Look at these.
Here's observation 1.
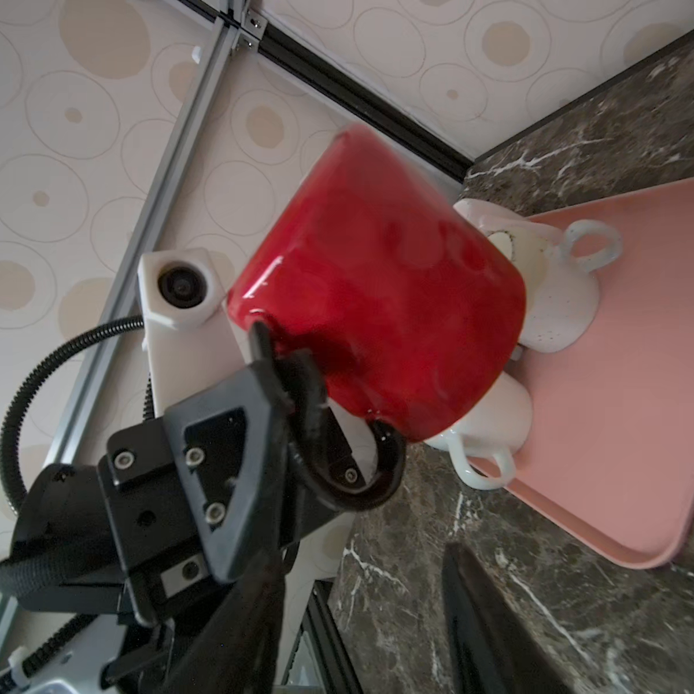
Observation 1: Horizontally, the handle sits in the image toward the right.
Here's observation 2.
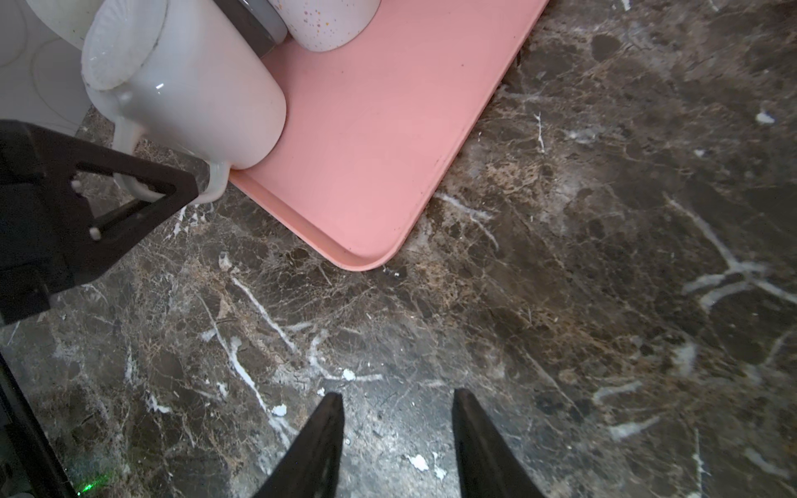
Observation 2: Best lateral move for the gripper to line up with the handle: left.
